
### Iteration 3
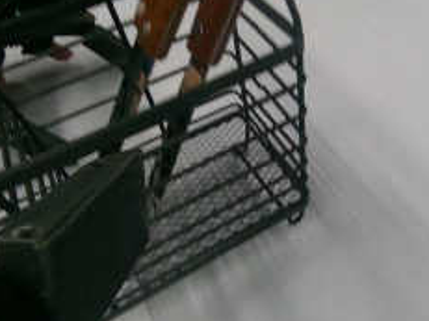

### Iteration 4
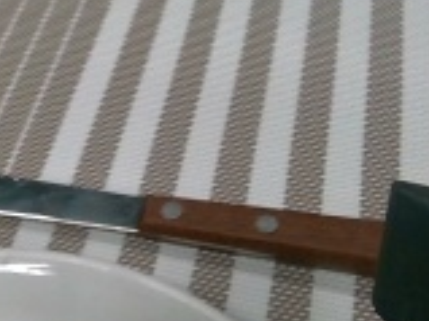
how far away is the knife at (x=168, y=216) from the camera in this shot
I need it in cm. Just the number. 17.4
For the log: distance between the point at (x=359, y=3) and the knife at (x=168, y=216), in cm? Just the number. 12.6
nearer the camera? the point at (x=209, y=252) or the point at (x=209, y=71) point at (x=209, y=252)
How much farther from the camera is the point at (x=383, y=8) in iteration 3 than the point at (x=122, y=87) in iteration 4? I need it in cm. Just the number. 12.4
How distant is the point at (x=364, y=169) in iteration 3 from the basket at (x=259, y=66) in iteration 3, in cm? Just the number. 14.5
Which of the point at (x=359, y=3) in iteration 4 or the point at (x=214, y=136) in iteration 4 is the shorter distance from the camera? point at (x=214, y=136) in iteration 4
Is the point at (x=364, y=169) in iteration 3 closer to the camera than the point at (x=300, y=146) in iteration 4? no
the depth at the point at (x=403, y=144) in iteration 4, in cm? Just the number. 20.6
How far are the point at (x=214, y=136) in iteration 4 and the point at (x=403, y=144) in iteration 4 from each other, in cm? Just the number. 6.1
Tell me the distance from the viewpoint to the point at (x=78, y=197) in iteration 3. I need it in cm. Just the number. 7.0
